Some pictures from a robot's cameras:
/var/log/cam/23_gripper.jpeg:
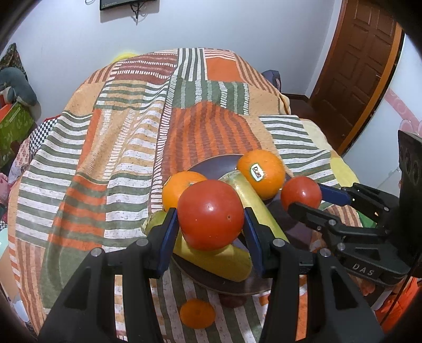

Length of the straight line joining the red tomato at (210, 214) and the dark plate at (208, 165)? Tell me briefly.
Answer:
Roughly 142 millimetres in a straight line.
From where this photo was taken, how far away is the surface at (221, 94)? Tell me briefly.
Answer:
Roughly 351 millimetres.
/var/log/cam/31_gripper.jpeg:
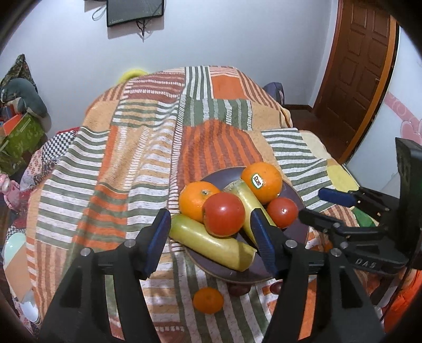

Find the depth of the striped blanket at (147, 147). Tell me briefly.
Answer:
The striped blanket at (147, 147) sits about 327 millimetres away.
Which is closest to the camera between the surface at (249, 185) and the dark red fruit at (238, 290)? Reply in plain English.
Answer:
The dark red fruit at (238, 290), by the look of it.
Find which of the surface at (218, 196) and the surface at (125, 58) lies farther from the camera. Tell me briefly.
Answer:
The surface at (125, 58) is deeper.
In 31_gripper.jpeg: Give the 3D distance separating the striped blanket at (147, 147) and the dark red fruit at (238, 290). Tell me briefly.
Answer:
Roughly 309 millimetres in a straight line.
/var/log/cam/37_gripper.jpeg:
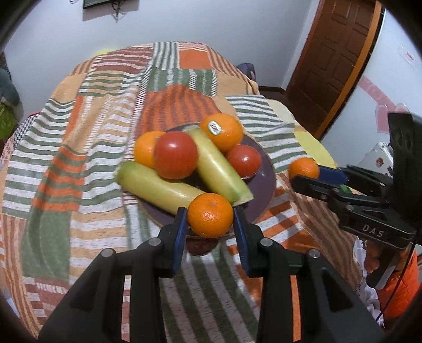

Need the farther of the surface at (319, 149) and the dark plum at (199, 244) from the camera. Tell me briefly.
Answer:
Probably the surface at (319, 149).
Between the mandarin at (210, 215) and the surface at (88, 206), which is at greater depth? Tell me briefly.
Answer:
The surface at (88, 206), it's more distant.
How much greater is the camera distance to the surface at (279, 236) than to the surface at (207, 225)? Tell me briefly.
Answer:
The surface at (279, 236) is farther by 76 millimetres.
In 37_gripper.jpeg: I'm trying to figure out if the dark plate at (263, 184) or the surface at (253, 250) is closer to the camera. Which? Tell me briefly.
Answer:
Looks like the surface at (253, 250).
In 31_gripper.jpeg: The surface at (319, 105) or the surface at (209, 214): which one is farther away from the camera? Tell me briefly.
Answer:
The surface at (319, 105) is deeper.
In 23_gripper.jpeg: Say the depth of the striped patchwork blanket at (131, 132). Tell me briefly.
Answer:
274 millimetres.
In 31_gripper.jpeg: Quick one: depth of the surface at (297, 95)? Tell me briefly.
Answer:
Looks like 1675 millimetres.
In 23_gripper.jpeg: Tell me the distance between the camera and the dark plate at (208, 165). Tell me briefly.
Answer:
Close to 230 millimetres.
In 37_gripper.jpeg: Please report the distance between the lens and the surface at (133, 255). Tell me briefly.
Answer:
The surface at (133, 255) sits about 65 millimetres away.
